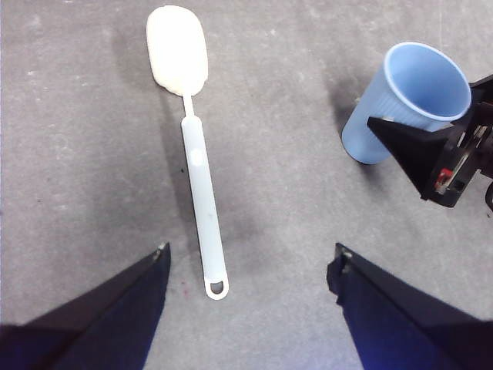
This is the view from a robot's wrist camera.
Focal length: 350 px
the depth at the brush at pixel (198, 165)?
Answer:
0.312 m.
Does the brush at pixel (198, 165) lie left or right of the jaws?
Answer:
Left.
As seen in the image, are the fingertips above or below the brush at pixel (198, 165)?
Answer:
Below.
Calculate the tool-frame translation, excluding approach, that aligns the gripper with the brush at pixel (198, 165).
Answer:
Left: 0.048 m, down: 0.021 m.
